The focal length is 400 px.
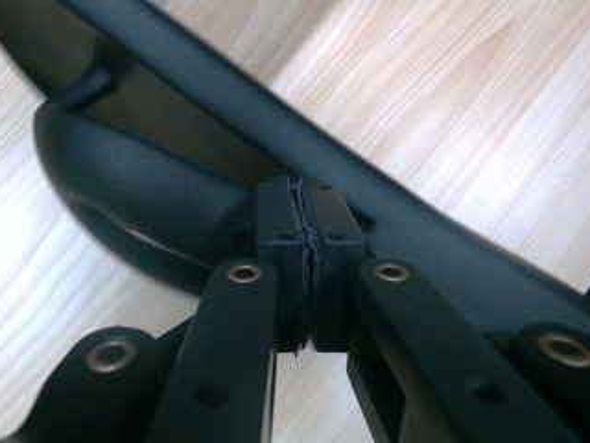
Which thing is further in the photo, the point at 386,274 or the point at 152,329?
the point at 152,329

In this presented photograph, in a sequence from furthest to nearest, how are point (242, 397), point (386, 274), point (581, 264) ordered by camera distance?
point (581, 264) → point (386, 274) → point (242, 397)

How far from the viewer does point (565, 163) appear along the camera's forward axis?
24.2 centimetres

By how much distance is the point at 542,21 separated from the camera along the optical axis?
0.255m

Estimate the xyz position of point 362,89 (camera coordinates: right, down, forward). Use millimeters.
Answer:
(39, -77, 238)

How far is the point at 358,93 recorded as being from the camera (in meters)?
0.237

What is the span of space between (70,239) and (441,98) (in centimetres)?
22.5

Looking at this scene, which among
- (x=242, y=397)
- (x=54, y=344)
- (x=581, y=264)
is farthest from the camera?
(x=581, y=264)

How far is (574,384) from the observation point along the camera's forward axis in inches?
2.26

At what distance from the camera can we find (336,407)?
0.209 metres

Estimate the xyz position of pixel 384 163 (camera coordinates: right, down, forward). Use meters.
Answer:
(0.050, -0.033, 0.232)

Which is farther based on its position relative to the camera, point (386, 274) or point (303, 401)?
point (303, 401)

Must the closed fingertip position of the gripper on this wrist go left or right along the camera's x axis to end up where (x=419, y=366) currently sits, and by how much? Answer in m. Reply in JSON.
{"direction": "right", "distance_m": 0.021}

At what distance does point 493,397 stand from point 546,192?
0.725 ft

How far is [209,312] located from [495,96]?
0.238m

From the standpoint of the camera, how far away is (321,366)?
8.32 inches

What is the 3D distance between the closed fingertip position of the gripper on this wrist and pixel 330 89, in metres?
0.149

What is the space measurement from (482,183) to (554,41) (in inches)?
4.04

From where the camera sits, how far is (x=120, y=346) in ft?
0.201

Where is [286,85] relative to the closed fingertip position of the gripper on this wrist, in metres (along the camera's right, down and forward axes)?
(-0.002, -0.075, 0.126)

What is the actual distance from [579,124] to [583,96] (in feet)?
0.058

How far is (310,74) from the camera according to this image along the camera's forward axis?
9.29 inches

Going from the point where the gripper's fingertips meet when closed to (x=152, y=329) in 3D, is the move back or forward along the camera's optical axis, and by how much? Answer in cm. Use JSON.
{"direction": "forward", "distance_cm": 9.9}

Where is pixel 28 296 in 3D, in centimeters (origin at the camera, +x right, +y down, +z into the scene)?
(-14.2, 4.0, 20.3)

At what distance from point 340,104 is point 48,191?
172 millimetres

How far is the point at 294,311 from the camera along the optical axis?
89 millimetres
